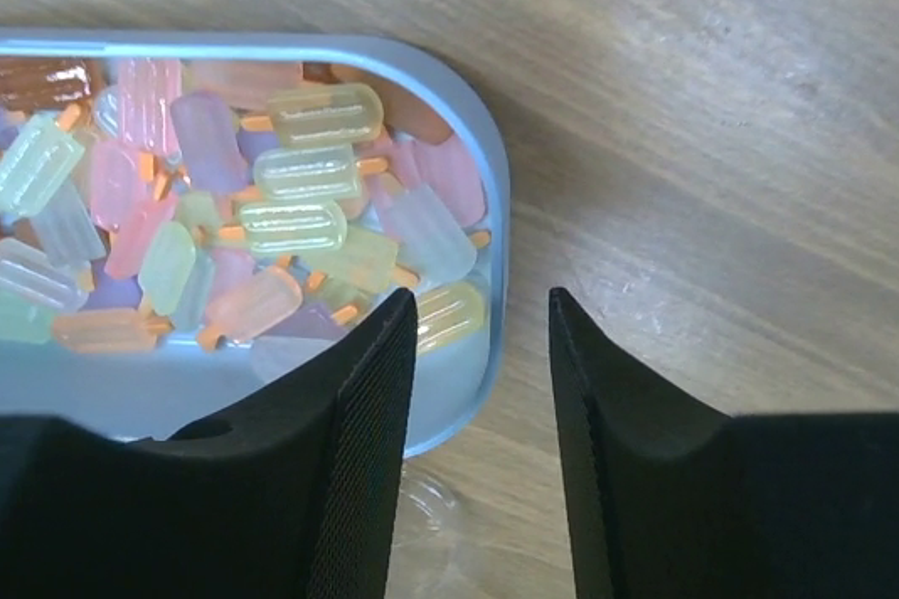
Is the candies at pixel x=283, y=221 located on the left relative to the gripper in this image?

yes

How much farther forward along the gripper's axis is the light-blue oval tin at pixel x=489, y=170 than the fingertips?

24mm

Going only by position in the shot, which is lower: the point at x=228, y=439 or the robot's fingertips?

the point at x=228, y=439

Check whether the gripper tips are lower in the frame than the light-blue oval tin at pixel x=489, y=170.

yes

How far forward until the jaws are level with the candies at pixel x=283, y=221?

31mm

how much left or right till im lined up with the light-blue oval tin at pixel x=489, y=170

right: 2mm

